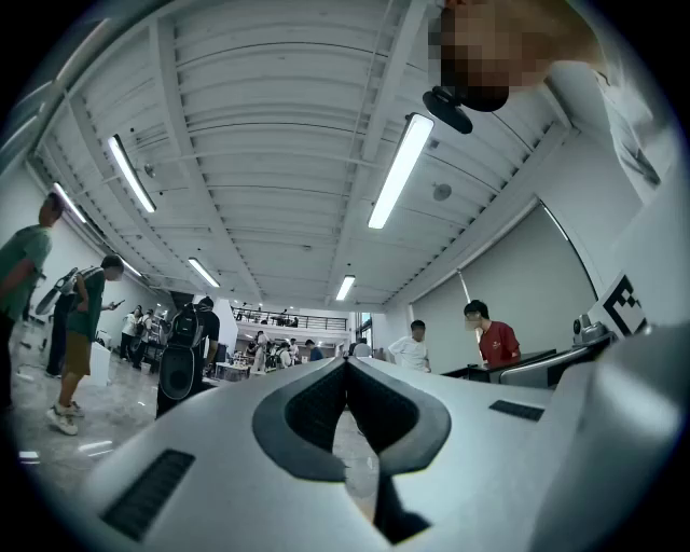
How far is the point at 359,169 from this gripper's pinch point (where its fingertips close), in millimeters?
1717

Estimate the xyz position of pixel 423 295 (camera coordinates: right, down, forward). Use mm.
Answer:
(1807, 449, 3458)

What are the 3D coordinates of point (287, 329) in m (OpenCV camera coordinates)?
(-1.656, 1.571, 4.524)

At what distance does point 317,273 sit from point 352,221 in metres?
1.655

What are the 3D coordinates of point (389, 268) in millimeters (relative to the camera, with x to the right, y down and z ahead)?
(940, -148, 3230)

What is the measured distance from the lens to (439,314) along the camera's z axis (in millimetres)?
2986

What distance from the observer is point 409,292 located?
370.1cm

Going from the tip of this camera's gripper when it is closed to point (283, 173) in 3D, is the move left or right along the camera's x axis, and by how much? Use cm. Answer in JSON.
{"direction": "left", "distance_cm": 65.5}

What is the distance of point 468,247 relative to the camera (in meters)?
2.224

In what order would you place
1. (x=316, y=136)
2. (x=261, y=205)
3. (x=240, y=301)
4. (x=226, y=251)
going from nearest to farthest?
(x=316, y=136) → (x=261, y=205) → (x=226, y=251) → (x=240, y=301)

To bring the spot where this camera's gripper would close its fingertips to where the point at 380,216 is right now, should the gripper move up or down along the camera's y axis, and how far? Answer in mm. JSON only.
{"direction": "up", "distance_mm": 699}

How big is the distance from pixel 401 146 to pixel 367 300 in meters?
3.964

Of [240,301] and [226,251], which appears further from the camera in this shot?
[240,301]

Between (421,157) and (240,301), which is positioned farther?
(240,301)

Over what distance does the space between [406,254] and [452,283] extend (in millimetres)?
1067

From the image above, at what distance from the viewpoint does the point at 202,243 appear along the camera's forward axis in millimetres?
2404

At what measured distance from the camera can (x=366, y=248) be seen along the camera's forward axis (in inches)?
105.39

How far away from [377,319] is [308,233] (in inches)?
141.39

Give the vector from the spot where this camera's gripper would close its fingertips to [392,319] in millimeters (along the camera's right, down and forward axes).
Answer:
(1350, 1143, 4169)

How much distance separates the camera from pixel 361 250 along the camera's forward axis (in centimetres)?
272.4

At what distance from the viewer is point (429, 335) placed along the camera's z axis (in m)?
3.144

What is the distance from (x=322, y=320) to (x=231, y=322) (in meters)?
3.168

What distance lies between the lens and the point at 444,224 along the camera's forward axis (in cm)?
215.6

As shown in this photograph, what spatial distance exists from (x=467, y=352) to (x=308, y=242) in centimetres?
327.1

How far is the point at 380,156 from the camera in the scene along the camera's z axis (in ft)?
4.581

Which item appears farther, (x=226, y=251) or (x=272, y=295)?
(x=272, y=295)

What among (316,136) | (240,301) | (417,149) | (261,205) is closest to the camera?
(417,149)
